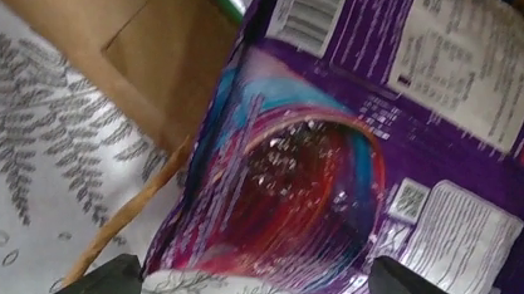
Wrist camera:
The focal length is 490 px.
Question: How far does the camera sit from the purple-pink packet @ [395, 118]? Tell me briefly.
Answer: Approximately 14.6 centimeters.

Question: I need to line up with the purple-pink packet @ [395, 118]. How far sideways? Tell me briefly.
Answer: About 4.3 centimeters right, I think.

